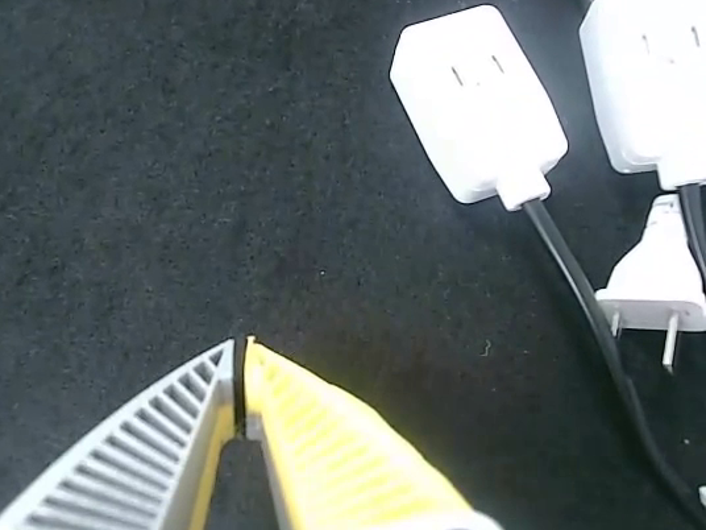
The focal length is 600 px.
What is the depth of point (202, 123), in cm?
17.8
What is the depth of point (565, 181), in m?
0.171
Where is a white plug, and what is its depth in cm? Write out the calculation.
Pixel: (476, 102)
Opposite edges: (435, 20), (525, 200)
Size in pixels = sqrt((525 - 435)**2 + (200 - 20)**2) = 201 px
Actual size ~ 5.4 cm
Distance = focal length * actual size / size in pixels = 600 * 5.4 / 201 = 16.1 cm
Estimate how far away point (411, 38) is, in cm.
16.0
